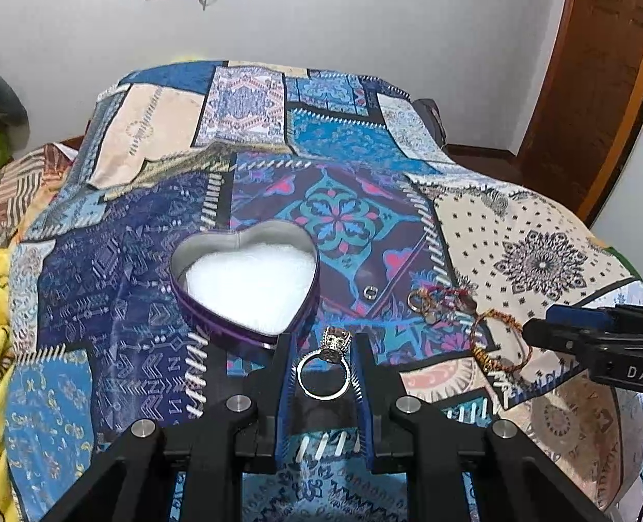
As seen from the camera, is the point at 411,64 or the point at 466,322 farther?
the point at 411,64

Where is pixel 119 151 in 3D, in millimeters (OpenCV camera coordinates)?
(-330, -180, 419)

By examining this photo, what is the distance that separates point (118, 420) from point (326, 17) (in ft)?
5.056

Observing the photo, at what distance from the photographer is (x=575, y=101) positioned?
126.5 centimetres

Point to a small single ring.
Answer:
(368, 293)

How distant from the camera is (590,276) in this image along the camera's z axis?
23.0cm

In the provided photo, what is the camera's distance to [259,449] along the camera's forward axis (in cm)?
6.6

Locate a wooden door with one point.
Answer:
(597, 61)

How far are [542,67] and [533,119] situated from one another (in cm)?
39.2

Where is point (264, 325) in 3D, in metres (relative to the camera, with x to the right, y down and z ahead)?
(-0.031, 0.035, 0.169)

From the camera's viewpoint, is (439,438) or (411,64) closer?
(439,438)

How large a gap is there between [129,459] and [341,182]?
11.64 inches

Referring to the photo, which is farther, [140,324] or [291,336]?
[140,324]

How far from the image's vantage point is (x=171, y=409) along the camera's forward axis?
154 millimetres

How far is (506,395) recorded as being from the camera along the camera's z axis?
0.586ft

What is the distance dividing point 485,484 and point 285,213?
25.2 cm

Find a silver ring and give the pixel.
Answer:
(324, 374)

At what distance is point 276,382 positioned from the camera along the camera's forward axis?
8.9cm

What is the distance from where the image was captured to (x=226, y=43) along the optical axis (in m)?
1.093

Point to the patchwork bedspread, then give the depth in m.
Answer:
[128, 262], 0.211 m

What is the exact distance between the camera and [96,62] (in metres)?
0.918

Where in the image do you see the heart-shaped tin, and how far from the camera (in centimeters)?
(245, 284), 19.5 centimeters
